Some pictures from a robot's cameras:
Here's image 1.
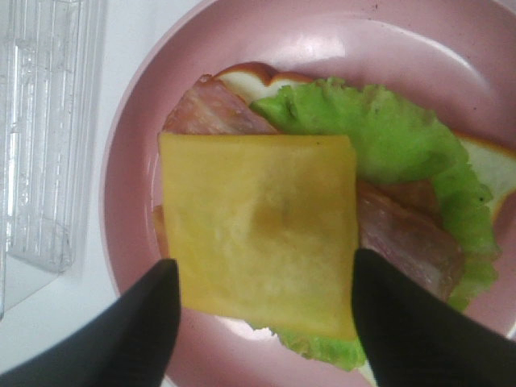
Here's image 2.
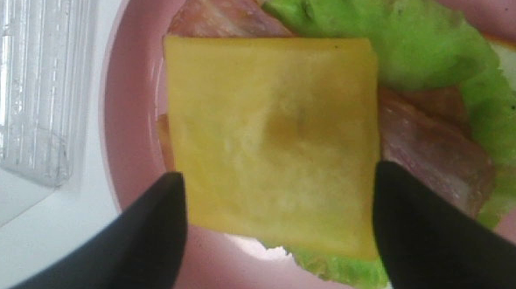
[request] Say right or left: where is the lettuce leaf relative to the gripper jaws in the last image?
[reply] right
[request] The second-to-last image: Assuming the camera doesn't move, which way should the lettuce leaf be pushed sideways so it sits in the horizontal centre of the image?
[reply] left
